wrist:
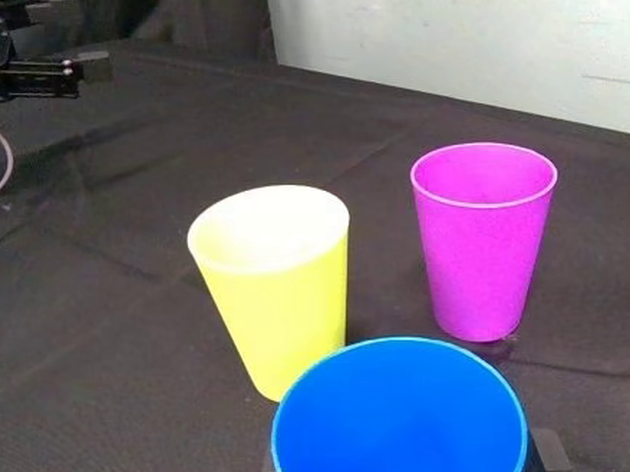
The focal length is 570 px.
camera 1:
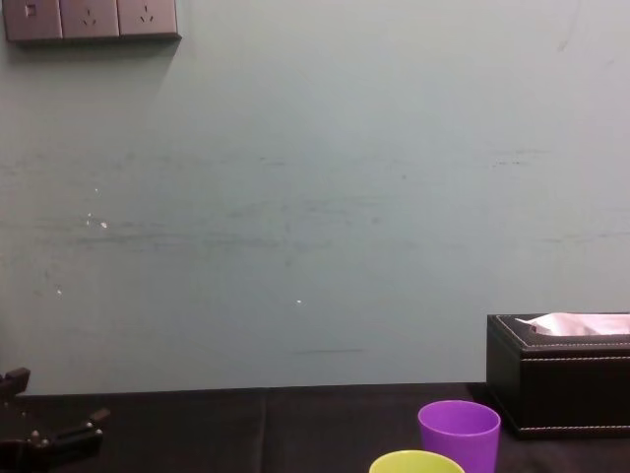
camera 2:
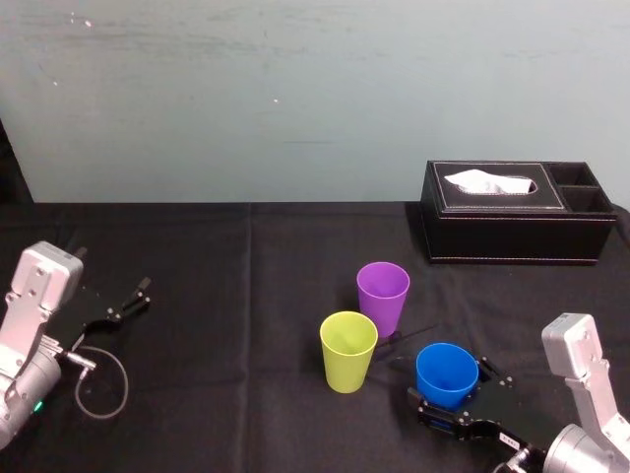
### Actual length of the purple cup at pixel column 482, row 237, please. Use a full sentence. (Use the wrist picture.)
The longest visible dimension of the purple cup at pixel column 482, row 237 is 96 mm.

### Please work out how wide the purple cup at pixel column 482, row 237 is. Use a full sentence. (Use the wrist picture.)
In reality, the purple cup at pixel column 482, row 237 is 55 mm wide.

